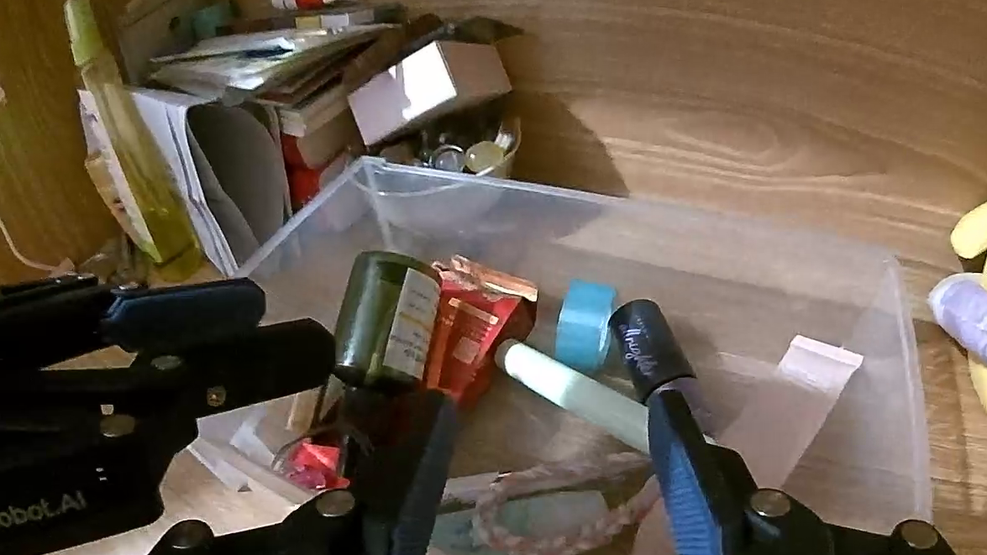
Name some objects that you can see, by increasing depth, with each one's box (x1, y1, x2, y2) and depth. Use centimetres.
white squeeze tube: [496, 341, 648, 453]; 18.8 cm
dark green bottle: [334, 251, 440, 391]; 19.6 cm
black cylindrical bottle: [610, 299, 695, 402]; 21.2 cm
blue tape roll: [554, 279, 617, 373]; 21.9 cm
red packet: [425, 256, 538, 409]; 23.2 cm
white cardboard box: [78, 88, 291, 276]; 25.1 cm
white cardboard box: [349, 41, 511, 147]; 25.7 cm

